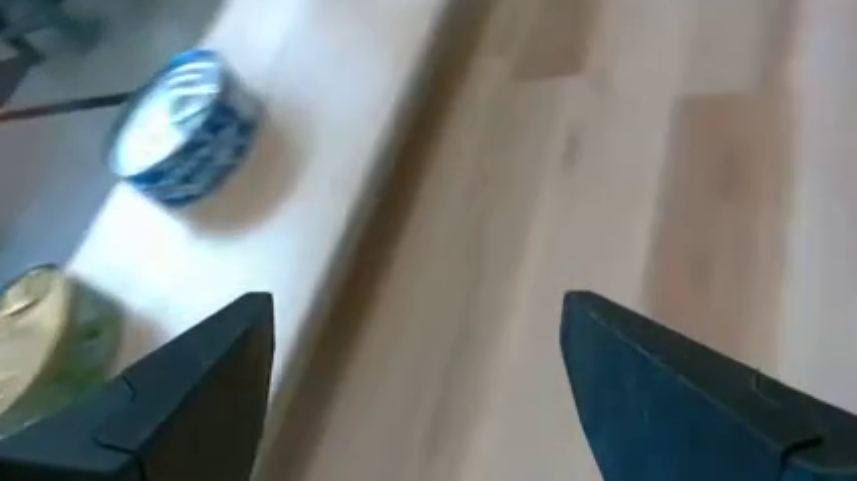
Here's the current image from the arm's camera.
If I'm looking through this camera, how far away is the gold tin located at column 31, row 345? 30.4 cm
Before I pick it up, is the blue-walled tin located at column 186, row 125 wider than 10 cm? No
Compute the depth of the blue-walled tin located at column 186, row 125 in camera coordinates. 33.4 cm
